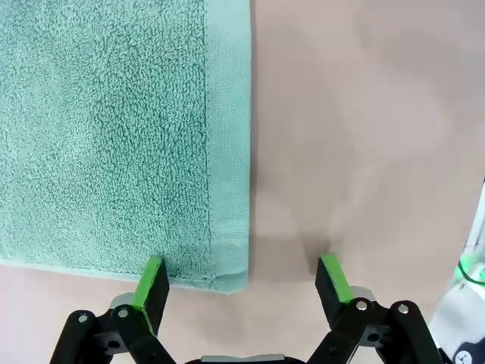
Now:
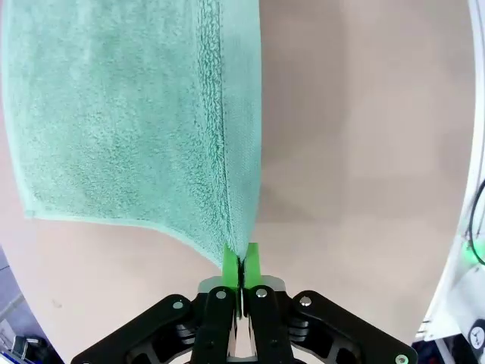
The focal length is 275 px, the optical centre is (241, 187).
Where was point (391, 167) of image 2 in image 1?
[374, 198]
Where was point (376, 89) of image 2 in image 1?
[353, 74]
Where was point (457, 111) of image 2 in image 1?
[470, 110]
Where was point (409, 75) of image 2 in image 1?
[406, 53]
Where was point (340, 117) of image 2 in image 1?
[293, 122]
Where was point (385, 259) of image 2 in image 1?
hidden
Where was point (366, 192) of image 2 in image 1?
[334, 234]
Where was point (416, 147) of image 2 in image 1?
[413, 165]
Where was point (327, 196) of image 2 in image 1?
[274, 243]
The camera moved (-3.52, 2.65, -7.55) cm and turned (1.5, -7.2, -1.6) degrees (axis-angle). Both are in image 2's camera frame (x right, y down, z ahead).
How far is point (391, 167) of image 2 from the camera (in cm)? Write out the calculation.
In image 1: (374, 198)
Lens distortion: too large to triangulate
Estimated depth ~ 19.7 cm
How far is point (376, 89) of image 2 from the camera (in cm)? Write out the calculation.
In image 1: (353, 74)
Lens distortion: too large to triangulate
Estimated depth ~ 18.0 cm
